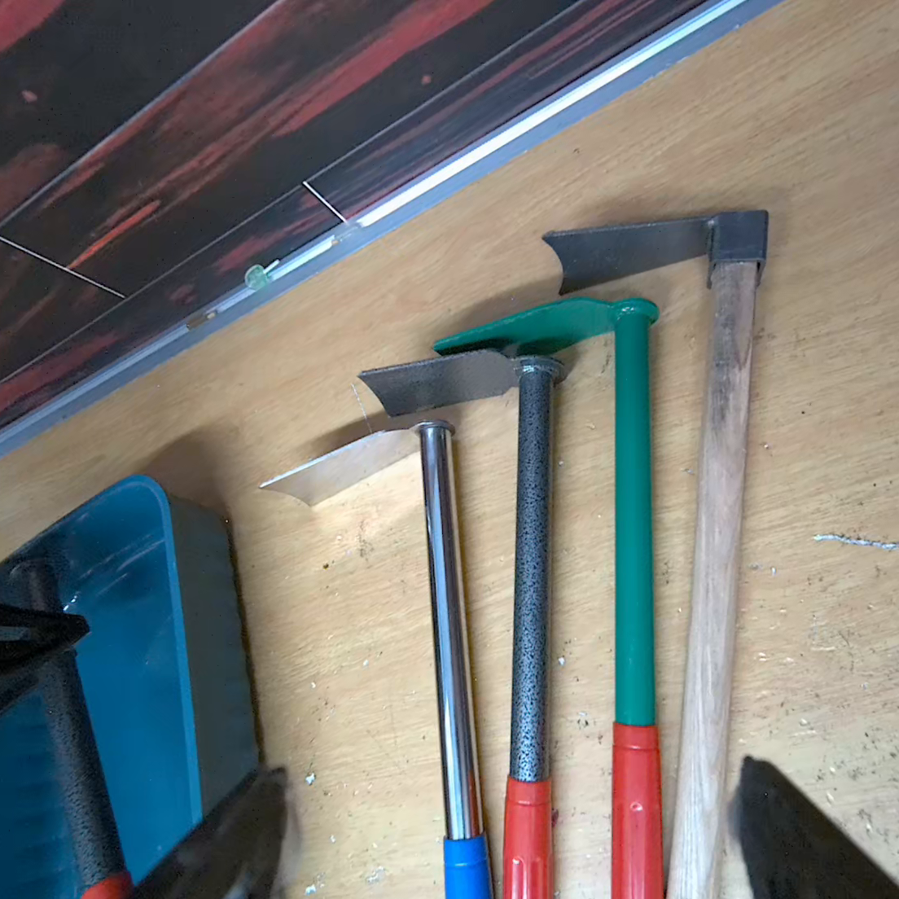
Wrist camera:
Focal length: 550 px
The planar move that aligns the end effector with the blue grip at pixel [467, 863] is 17 millimeters to the left and 225 millimeters down.
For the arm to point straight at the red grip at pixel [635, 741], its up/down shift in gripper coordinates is 150 millimeters down.
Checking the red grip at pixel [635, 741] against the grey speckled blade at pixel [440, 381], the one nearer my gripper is the red grip.
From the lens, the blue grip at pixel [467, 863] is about 305 millimeters away.
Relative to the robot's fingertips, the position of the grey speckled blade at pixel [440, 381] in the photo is higher.
